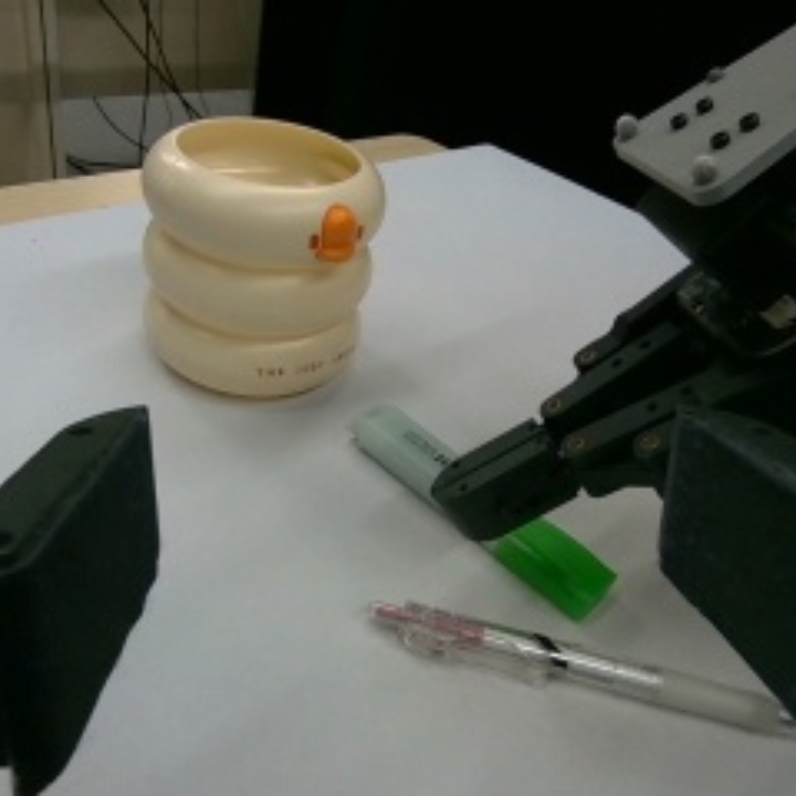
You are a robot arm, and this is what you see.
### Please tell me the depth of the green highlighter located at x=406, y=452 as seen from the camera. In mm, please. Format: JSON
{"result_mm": 296}

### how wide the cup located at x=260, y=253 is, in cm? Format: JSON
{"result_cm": 9.3}

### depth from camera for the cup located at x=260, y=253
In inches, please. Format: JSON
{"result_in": 10.8}

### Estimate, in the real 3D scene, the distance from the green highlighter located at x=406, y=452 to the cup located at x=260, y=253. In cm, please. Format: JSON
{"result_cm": 9.9}

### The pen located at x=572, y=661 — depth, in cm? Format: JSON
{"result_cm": 23.7}

